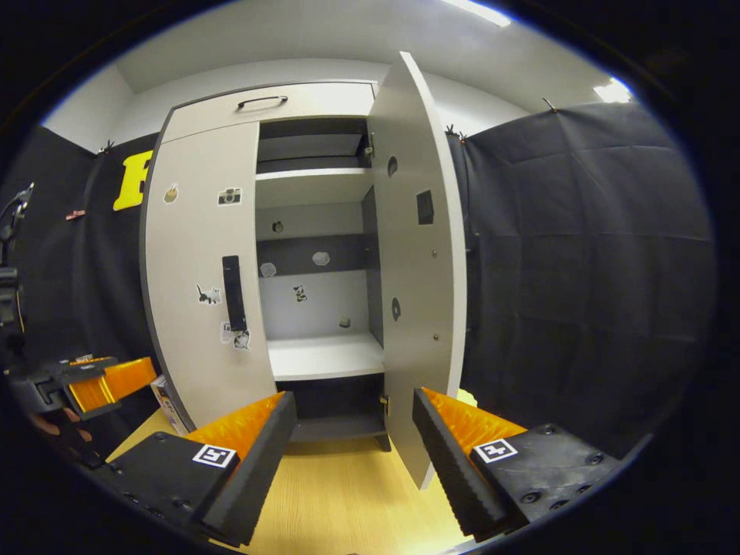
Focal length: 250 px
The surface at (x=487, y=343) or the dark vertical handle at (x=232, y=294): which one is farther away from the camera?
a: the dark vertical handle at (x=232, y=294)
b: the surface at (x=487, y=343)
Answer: b
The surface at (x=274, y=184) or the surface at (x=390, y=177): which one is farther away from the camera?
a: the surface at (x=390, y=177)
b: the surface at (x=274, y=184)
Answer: b
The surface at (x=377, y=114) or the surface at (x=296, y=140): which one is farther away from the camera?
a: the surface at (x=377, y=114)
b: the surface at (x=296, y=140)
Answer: b
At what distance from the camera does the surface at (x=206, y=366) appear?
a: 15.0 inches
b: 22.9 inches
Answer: a
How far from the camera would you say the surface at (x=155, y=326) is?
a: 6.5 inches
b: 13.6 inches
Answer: b
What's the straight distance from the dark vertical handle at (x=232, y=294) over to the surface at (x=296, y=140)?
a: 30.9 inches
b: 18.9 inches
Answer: b
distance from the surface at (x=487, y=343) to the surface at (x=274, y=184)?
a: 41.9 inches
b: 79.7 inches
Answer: a
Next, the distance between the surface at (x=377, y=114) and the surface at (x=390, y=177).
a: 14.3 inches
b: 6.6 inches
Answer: b
